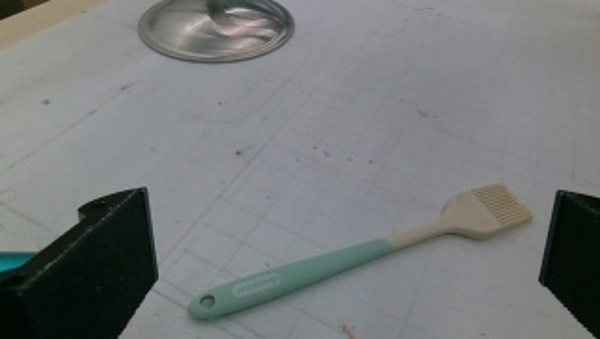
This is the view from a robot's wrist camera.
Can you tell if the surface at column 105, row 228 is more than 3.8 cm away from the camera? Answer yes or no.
Yes

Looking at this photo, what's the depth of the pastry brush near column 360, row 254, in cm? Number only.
21.8

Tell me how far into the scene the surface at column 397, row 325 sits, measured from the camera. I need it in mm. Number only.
193

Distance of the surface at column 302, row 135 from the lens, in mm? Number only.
290

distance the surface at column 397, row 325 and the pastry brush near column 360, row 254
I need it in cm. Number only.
4.1

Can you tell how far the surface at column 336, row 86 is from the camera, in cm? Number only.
33.6

